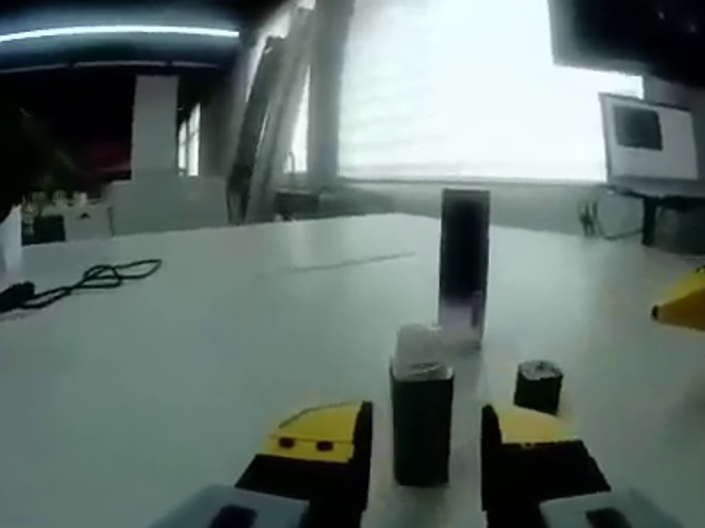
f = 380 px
At what distance from the camera does the spot at column 516, row 438 appear?
(A) 8.4 centimetres
(B) 4.0 centimetres
(C) 1.9 centimetres
(D) 17.4 centimetres
Answer: A
depth from camera for the spot at column 378, row 289
(A) 46.7 centimetres
(B) 32.8 centimetres
(C) 23.1 centimetres
Answer: A
Can you estimate how far the spot at column 516, row 438 is from the spot at column 314, row 147?
(A) 131.9 centimetres
(B) 62.9 centimetres
(C) 276.7 centimetres
Answer: C
